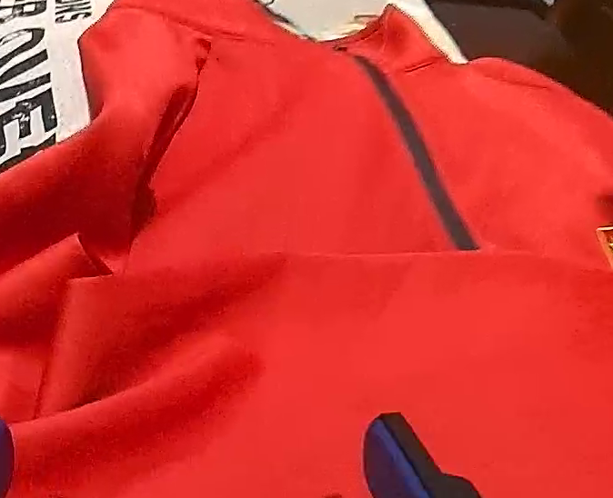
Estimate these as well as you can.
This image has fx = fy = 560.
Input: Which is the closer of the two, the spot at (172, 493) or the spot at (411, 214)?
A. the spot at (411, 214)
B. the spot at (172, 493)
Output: B. the spot at (172, 493)
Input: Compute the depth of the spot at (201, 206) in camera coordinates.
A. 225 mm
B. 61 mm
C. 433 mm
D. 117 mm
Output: A. 225 mm
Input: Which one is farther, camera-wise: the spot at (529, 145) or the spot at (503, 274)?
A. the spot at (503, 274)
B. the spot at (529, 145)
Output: B. the spot at (529, 145)
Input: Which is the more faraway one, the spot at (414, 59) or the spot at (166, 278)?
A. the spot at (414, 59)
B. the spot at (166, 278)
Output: A. the spot at (414, 59)
